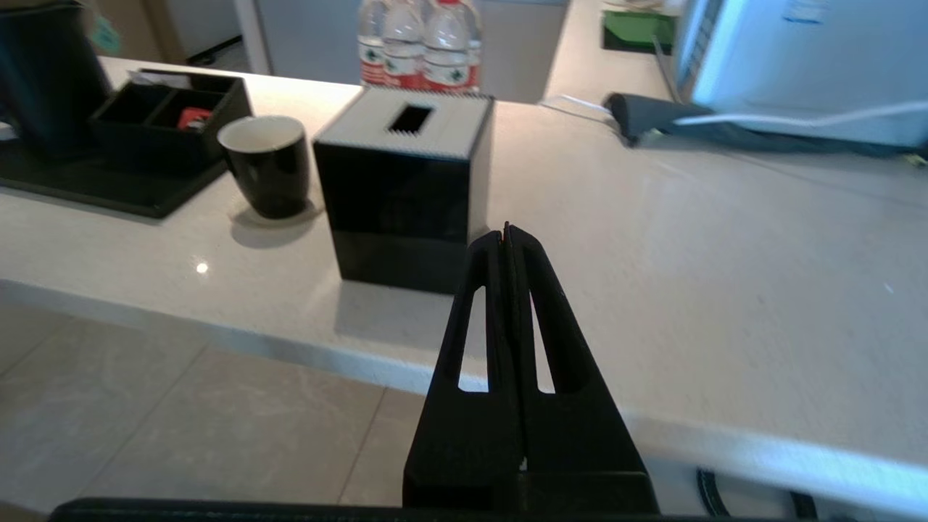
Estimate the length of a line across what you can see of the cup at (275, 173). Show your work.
Physical span: about 12.1 cm
Opposite edges: (254, 117), (292, 215)
Span in the image = sqrt((292 - 254)^2 + (215 - 117)^2) = 105 px
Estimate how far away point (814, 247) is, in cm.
50.3
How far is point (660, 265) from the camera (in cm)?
47.5
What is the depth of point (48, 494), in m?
1.18
